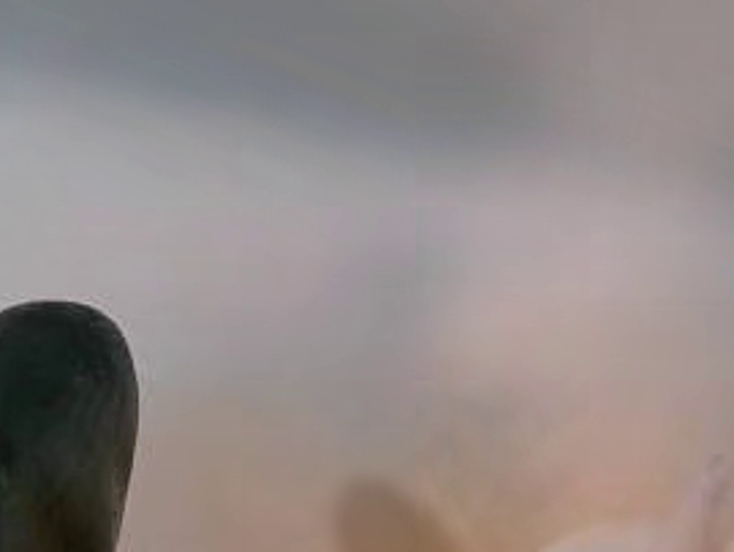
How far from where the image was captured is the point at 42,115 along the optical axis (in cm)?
12.8

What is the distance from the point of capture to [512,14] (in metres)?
0.122

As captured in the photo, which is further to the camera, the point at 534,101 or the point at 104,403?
the point at 534,101

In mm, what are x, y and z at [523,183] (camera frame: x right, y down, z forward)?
(19, -11, 132)

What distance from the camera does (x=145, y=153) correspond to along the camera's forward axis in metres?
0.130

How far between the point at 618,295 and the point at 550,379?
0.051 feet

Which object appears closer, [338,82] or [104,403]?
[104,403]

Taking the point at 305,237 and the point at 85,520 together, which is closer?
the point at 85,520

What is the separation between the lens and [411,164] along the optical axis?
13.1 cm

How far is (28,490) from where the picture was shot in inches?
2.88

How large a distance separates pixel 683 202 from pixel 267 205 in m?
0.051

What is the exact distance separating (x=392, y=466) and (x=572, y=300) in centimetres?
3.6

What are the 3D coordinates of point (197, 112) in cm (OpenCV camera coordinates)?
(-2.0, -1.9, 12.8)

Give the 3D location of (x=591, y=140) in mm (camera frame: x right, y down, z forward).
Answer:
(27, -16, 129)

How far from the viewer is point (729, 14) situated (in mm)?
121

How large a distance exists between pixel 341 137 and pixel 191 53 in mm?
19

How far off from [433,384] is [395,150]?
3.5 centimetres

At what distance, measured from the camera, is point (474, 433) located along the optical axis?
0.496 feet

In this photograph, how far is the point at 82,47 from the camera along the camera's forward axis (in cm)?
12.4

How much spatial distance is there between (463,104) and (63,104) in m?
0.046

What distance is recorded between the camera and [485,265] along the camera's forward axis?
13.8 centimetres
